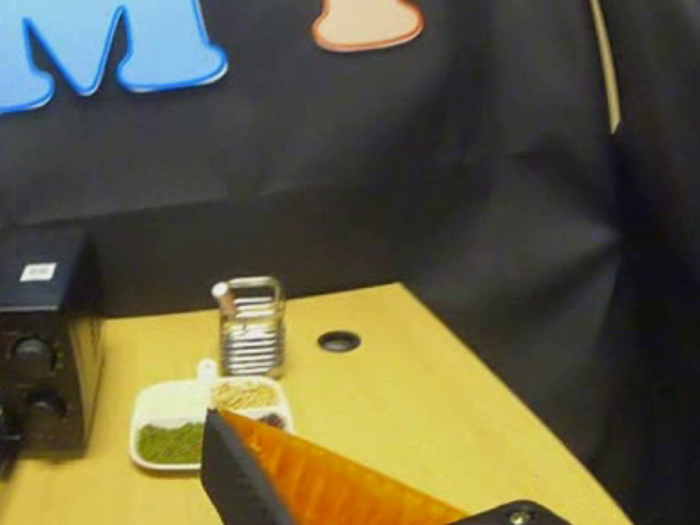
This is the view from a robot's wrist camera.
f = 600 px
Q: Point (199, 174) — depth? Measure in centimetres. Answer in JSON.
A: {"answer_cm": 71.3}
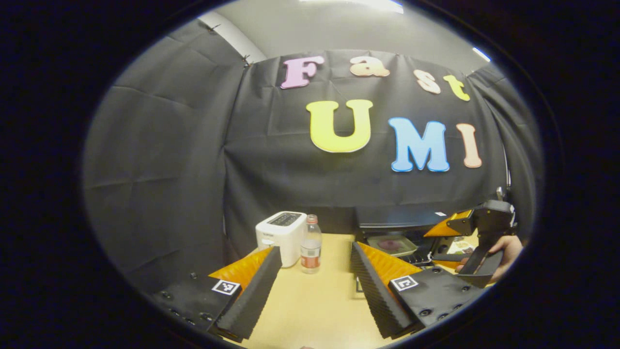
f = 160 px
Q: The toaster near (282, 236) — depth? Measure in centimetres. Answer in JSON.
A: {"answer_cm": 43.4}
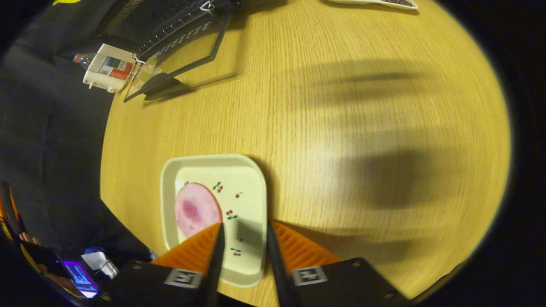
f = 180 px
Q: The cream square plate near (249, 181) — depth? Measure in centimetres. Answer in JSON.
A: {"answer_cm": 15.2}
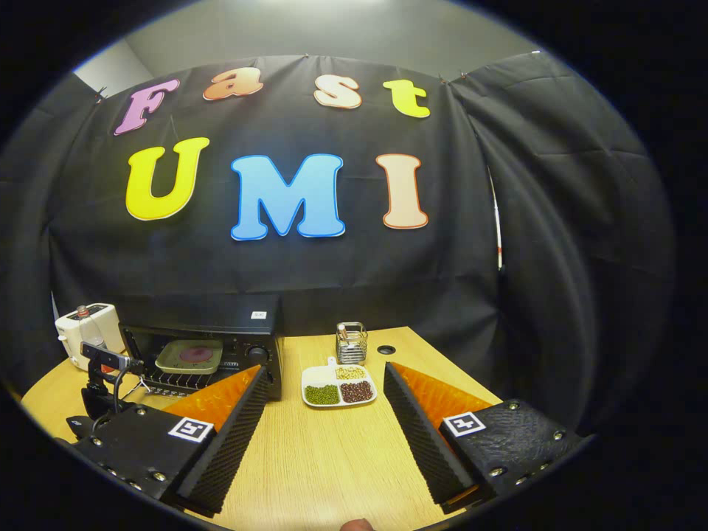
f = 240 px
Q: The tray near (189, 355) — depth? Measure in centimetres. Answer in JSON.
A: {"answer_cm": 36.6}
